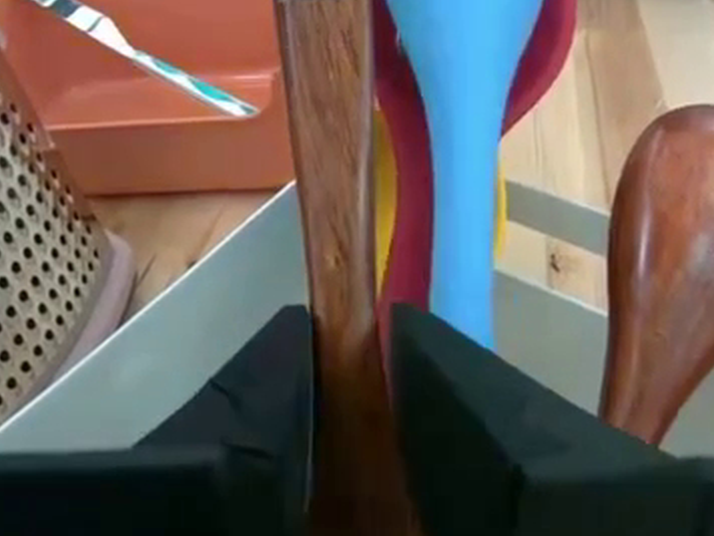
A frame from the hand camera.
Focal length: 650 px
Query: If a lamp at the camera lit two equally pale objects, which would get more light, the wooden handle at (325,155) or the wooden spoon at (690,255)?
Result: the wooden handle
Query: After a 180-degree roll of the camera about its lens axis, is the wooden spoon at (690,255) pictured to the right or left of the wooden handle at (325,155)?
Result: left
Query: Pulled directly away from the camera, would the wooden spoon at (690,255) lead the way ahead of the wooden handle at (325,155)?
Result: yes
Query: Could the gripper sweep through the whole left half of the photo and hit the wooden spoon at (690,255)?
Result: no
Query: If the blue spoon at (466,75) tows the wooden handle at (325,155) behind it, which way is the pair heading in the image, right or left?
Result: right
